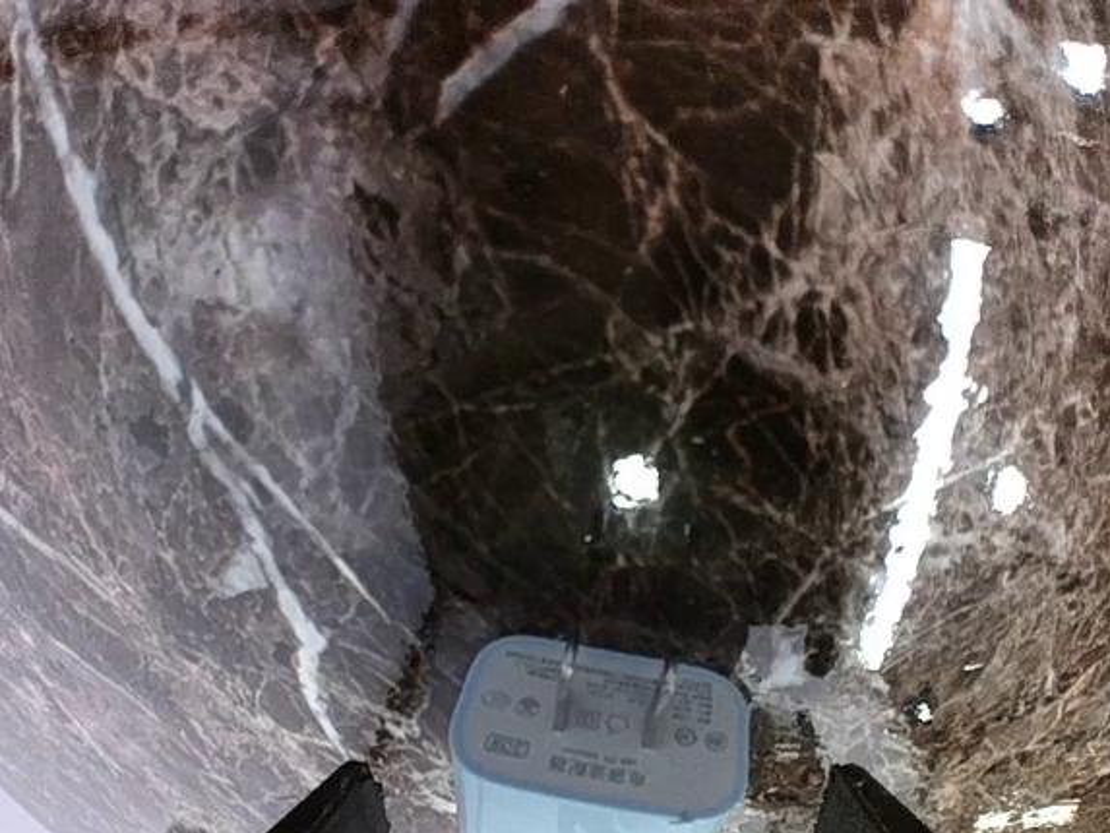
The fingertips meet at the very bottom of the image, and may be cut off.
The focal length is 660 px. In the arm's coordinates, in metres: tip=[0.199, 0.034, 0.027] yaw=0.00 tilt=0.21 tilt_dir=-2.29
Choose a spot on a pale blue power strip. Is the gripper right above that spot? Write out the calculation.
Pale blue power strip: at (601, 766)
Going straight down, the gripper lands at: (604, 803)
Offset right in the image ~ 0.001 m
Offset up in the image ~ 0.015 m
Image right, in the arm's axes = (cos(yaw), sin(yaw)) = (cos(0.00), sin(0.00)) = (1.000, 0.000)
Image up, in the arm's axes = (-sin(yaw), cos(yaw)) = (0.000, 1.000)
Move = offset right * image right + offset up * image up = 0.001 * (1.000, 0.000) + 0.015 * (0.000, 1.000) = (0.001, 0.015) m
New position = tip + move = (0.199, 0.034) + (0.001, 0.015) = (0.200, 0.049) m
Distance to move = sqrt(0.001**2 + 0.015**2) = 0.015 m
Lined up (within 0.02 m)? 0.015 < 0.02, so yes
